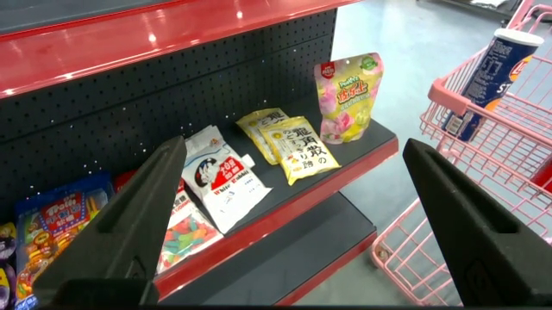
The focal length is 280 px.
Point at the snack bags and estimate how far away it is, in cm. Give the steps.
Position in the image: (349, 86)
Edges: (347, 57), (355, 140)
Apparent size = sqrt((355 - 347)**2 + (140 - 57)**2) = 83 px
Actual size ~ 20.4 cm
Distance = focal length * actual size / apparent size = 280 * 20.4 / 83 = 68.8 cm
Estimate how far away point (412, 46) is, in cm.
233.2
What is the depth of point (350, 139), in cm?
71.8
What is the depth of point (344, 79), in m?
0.637
